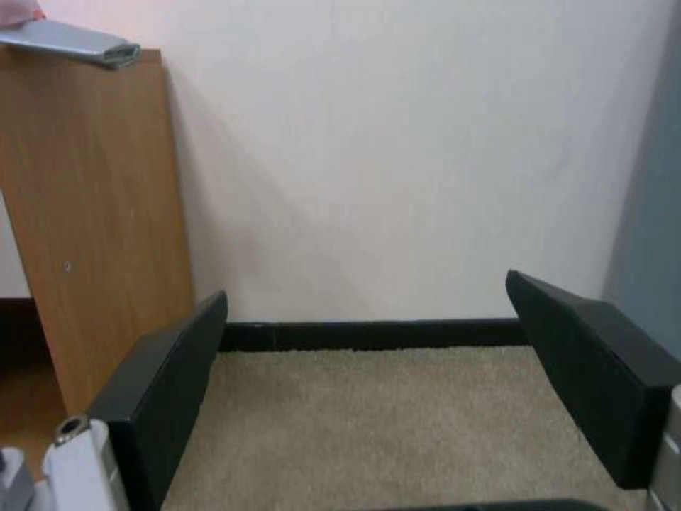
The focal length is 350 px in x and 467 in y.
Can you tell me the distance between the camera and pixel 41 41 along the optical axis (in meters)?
0.287

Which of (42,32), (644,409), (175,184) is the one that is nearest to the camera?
(644,409)

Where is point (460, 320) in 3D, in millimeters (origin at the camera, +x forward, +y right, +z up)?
(726, 251, -100)

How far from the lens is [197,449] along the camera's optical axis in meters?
0.553

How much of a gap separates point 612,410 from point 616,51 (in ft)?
2.277

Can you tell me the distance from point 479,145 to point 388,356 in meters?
0.354

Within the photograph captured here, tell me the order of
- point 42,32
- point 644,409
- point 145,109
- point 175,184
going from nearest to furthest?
point 644,409 → point 42,32 → point 145,109 → point 175,184

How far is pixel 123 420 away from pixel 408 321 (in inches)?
26.89

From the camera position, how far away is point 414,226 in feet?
2.163

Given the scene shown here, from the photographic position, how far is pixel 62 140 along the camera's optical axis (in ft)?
1.132

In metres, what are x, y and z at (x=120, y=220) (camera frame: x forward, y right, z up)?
(0.443, -0.284, 0.036)

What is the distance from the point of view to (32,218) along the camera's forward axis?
310 mm

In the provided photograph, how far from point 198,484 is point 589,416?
21.68 inches

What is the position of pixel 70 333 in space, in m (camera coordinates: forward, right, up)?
(0.357, -0.282, -0.060)

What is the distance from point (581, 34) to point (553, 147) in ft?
0.457

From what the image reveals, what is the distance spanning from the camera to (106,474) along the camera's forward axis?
64mm

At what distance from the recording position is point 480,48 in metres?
0.565

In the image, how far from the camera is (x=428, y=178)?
63.1 cm

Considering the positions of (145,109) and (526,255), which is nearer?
(145,109)

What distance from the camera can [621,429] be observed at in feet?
0.250

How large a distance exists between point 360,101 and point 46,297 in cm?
46.7

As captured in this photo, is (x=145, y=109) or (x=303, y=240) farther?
(x=303, y=240)

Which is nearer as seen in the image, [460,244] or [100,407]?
[100,407]
